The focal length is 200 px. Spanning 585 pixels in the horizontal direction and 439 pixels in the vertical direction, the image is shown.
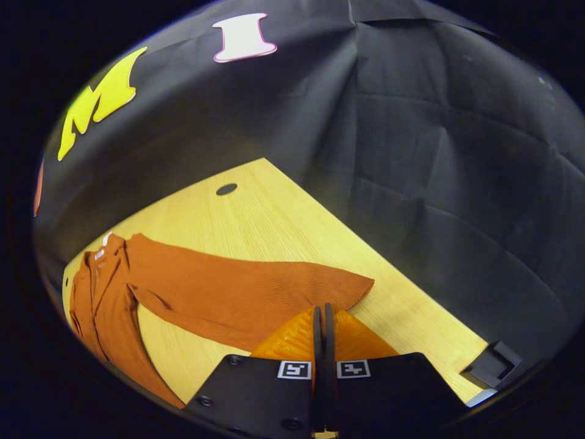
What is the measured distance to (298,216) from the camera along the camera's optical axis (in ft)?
0.99

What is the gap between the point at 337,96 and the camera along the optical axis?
50.4 centimetres

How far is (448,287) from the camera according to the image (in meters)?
0.51

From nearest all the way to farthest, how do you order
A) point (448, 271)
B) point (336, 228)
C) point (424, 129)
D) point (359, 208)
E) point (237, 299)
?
point (237, 299) → point (336, 228) → point (424, 129) → point (448, 271) → point (359, 208)

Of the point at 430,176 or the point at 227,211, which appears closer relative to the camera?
the point at 227,211

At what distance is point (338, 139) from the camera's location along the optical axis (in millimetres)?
619

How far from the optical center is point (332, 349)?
76 mm

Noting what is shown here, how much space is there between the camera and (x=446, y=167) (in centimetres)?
40.2

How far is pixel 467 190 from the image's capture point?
37.2 centimetres

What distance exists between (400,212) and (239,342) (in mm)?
645

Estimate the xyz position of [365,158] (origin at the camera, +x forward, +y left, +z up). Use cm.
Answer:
(62.5, -25.3, 25.0)

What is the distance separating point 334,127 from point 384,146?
0.596 feet

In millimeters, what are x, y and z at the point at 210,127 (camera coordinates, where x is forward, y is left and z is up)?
(434, 228, 273)

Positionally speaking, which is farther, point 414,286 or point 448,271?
point 448,271

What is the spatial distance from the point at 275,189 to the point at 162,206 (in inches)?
13.17

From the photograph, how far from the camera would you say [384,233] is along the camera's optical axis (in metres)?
0.70

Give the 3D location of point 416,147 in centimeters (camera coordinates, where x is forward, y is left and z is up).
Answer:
(45.4, -35.4, 24.7)

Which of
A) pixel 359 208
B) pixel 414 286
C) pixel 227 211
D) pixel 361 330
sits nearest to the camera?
pixel 361 330

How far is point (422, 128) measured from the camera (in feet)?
1.33

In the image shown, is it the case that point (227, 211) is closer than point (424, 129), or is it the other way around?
point (227, 211)

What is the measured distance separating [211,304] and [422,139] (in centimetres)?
63.9

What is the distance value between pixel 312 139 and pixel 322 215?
0.42 metres

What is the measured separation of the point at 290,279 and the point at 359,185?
612 mm
